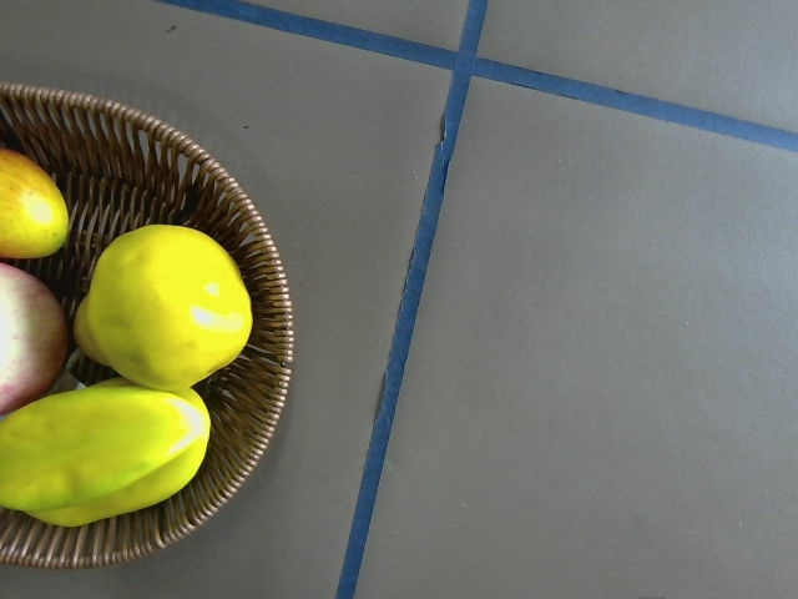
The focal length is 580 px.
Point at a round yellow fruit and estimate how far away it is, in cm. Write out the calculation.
Pixel: (34, 217)
Edge pixels: (34, 162), (34, 257)
Size in the image = 257 - 162 = 95 px
Actual size ~ 4.6 cm
Distance from the camera = focal length * actual size / size in the image = 580 * 4.6 / 95 = 28.1 cm
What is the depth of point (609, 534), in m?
0.339
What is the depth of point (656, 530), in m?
0.340
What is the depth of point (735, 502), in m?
0.340
